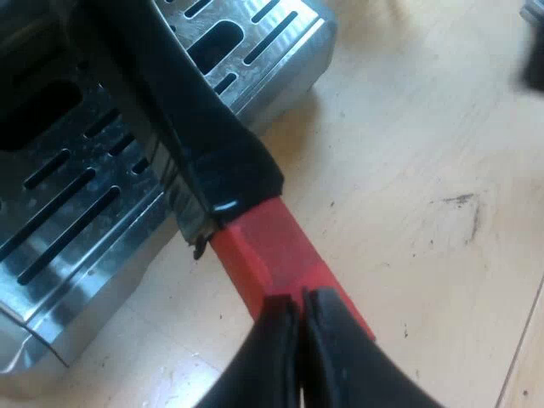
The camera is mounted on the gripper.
The camera is separated from the light wooden table at (x=416, y=153) by 0.43 metres.
From where the picture was taken, the handle at (x=191, y=127) is about 0.15 metres away.
Measured from the camera, the closer of the spot at (x=442, y=268) and the spot at (x=251, y=70) is the spot at (x=251, y=70).
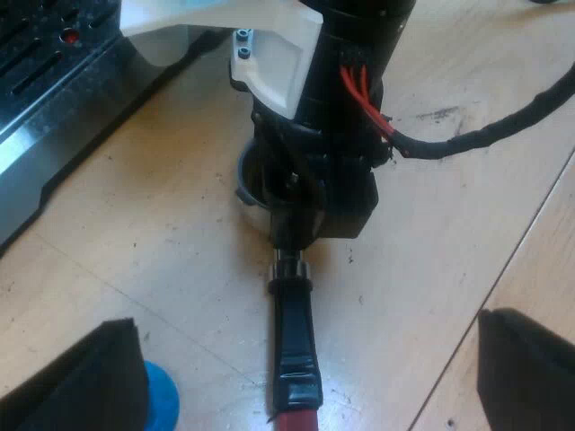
The camera is separated from the black-and-steel espresso machine at (x=54, y=90) by 0.30 metres.
From where the picture was taken, the pale wooden table at (x=135, y=233) is about 0.33 metres away.
